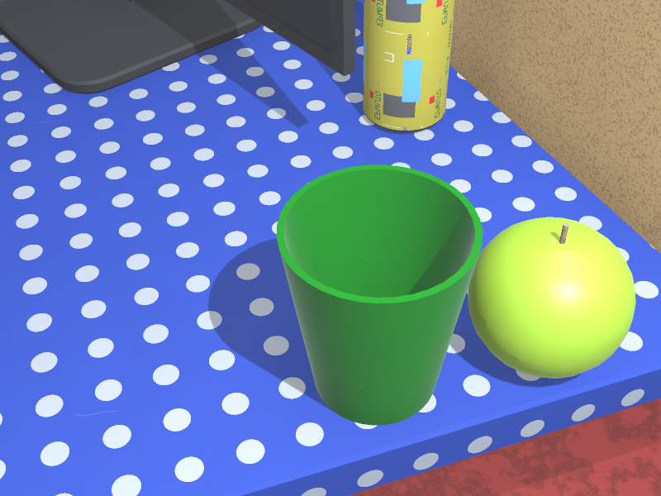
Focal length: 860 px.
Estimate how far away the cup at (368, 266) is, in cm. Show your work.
Physical size ≈ 11.1 cm
Endpoints: (323, 402), (401, 167)
Size in the image = √((401 - 323)² + (402 - 167)²) = 248 px
Distance from the camera = focal length · physical size / size in the image = 860 · 11.1 / 248 = 38.5 cm
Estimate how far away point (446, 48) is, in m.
0.51
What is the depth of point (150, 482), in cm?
36.6
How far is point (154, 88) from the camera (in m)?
0.59
